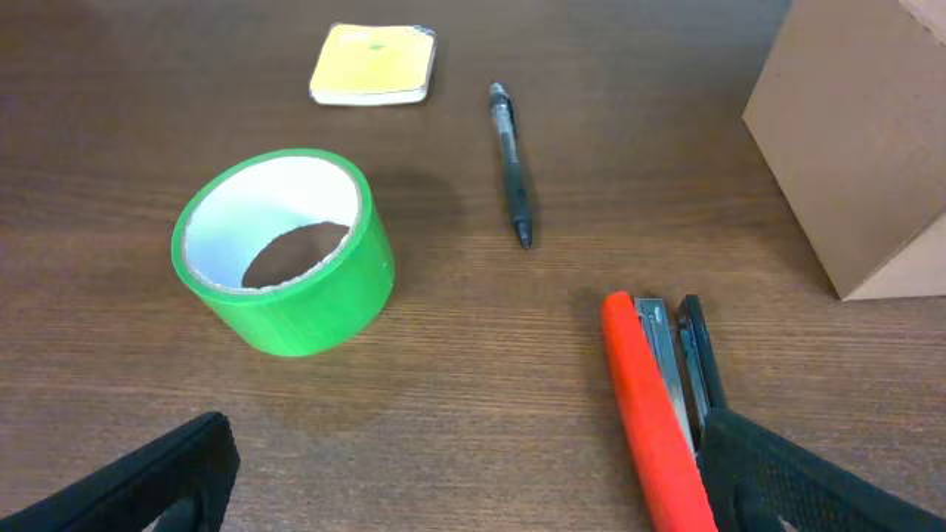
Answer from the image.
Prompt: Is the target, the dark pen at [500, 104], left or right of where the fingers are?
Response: right

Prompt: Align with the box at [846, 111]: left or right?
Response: right

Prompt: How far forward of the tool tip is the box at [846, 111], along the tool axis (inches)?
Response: approx. 5.8 in

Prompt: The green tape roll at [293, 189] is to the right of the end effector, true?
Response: no

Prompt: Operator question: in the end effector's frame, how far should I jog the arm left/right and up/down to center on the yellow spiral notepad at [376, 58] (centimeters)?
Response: left: 7.1 cm; up: 5.6 cm

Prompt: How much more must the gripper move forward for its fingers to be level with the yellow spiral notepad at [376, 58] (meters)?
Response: approx. 0.310 m

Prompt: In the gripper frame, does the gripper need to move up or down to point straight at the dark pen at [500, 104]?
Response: up

